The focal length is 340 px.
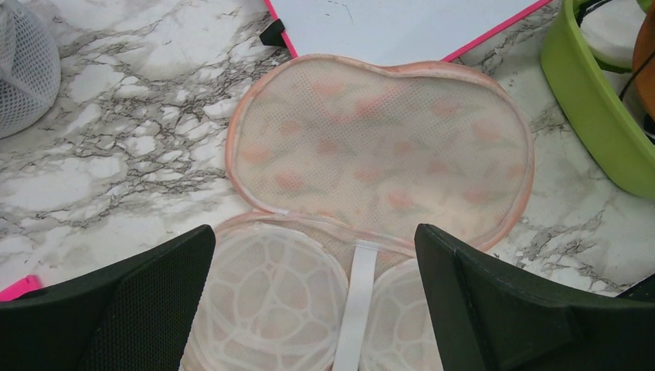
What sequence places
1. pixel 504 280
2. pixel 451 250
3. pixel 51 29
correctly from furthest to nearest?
pixel 51 29, pixel 451 250, pixel 504 280

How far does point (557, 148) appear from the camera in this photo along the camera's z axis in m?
0.392

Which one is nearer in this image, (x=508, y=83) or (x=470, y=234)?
(x=470, y=234)

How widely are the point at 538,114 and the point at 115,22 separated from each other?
1.695 ft

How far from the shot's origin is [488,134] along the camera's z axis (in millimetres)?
334

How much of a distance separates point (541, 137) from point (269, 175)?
322 mm

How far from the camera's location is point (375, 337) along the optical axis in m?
0.315

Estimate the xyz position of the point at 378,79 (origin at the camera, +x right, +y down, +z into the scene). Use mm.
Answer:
(47, -110, 333)

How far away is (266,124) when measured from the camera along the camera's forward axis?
13.77 inches

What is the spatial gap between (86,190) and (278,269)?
0.212 meters

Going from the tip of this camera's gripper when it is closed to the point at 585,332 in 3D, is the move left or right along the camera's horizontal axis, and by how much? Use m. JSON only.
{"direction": "right", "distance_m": 0.048}

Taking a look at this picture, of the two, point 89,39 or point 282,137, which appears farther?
point 89,39

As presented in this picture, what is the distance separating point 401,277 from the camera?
0.321 m

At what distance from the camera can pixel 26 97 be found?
32.6 centimetres

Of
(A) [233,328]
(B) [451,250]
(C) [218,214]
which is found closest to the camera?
(B) [451,250]

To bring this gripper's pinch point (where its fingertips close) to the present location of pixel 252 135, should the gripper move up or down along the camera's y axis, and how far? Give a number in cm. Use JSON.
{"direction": "up", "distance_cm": 7.5}

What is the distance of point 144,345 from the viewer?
9.2cm

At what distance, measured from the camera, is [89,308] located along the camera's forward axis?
0.071m

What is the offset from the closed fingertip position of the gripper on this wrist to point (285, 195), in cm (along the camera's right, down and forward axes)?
(-4.0, -1.3, 20.4)

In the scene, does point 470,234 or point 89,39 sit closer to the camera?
point 470,234

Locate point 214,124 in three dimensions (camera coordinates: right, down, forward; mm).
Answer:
(-128, -72, 367)

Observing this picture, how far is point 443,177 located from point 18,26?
1.440ft

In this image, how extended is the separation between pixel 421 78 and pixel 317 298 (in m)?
0.233

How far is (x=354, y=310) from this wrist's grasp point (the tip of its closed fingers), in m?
0.186

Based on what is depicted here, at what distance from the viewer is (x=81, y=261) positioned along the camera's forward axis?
1.052 feet

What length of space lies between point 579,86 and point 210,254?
0.408m

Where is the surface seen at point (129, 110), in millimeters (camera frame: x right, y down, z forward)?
(-220, -87, 364)
